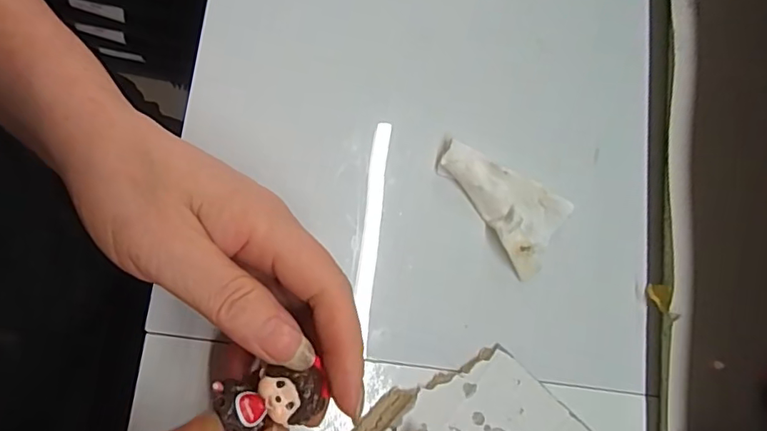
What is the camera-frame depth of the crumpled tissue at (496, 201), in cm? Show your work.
Opposite edges: (435, 163), (555, 233)
Actual size across the line of sight ~ 7.1 cm
Apparent size = sqrt((555 - 435)**2 + (233 - 163)**2) = 139 px
Focal length ~ 540 px
Depth = focal length * actual size / apparent size = 540 * 7.1 / 139 = 27.6 cm
